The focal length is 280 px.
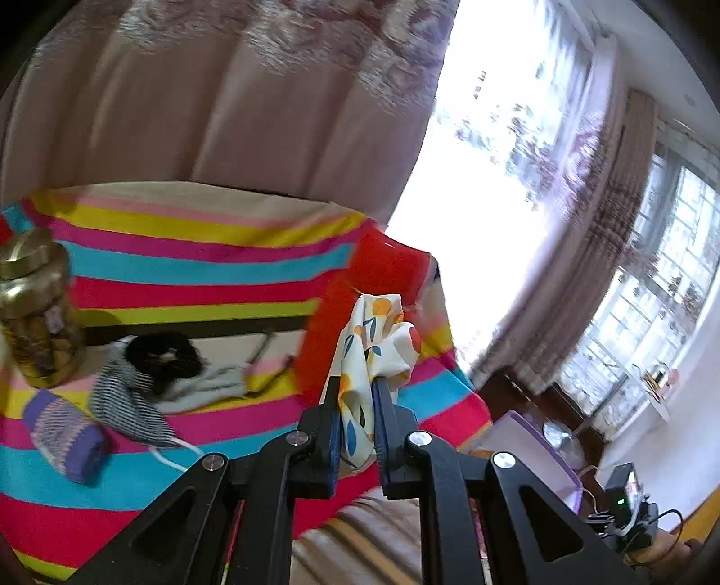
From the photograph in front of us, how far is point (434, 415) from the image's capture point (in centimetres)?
40.6

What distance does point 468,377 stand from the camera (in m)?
1.35

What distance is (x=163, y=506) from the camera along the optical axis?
0.134ft

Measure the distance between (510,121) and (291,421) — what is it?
1143 millimetres

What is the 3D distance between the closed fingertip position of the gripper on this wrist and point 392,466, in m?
0.07

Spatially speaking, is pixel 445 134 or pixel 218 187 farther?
pixel 445 134

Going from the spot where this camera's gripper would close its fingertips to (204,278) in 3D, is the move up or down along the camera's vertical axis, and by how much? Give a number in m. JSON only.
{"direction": "up", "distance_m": 0.096}

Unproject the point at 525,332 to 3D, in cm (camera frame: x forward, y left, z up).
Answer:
(148.9, -105.8, -14.4)

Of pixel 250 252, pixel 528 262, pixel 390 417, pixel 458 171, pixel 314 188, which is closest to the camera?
pixel 390 417

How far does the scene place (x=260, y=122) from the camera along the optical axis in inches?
18.24

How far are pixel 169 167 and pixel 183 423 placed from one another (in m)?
0.50

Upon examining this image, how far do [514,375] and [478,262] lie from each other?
102.9 cm

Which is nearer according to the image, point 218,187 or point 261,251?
point 218,187

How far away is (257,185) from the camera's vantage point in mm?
573

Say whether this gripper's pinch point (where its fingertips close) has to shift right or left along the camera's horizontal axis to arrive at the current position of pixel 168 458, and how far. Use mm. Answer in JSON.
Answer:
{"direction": "left", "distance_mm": 193}

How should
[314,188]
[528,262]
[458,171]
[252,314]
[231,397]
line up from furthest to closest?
1. [528,262]
2. [458,171]
3. [314,188]
4. [252,314]
5. [231,397]

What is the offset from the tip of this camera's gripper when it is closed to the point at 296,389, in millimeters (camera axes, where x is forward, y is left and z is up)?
(229, 79, -74)

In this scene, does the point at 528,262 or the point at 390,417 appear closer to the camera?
the point at 390,417

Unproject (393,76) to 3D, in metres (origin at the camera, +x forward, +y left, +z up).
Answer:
(0.467, -0.089, 0.531)

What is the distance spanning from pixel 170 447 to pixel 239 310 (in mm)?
282

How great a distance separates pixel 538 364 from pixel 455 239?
3.894 ft

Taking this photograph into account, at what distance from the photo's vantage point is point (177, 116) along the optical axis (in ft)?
1.21

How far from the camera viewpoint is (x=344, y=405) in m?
0.10

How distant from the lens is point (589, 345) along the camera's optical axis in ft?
4.86

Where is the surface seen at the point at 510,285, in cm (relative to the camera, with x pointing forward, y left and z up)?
(114.7, -72.2, 11.1)

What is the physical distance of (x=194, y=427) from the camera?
256 mm
